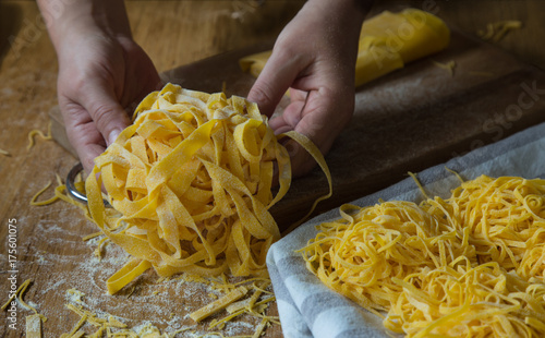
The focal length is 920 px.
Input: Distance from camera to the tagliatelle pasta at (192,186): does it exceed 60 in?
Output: nope
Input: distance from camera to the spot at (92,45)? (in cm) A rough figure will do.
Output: about 98 cm
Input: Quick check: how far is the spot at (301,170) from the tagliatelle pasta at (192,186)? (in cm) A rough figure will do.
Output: about 14 cm
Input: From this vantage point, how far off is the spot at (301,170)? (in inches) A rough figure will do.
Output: about 36 in
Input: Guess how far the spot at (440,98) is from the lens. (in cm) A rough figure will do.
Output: about 105 cm
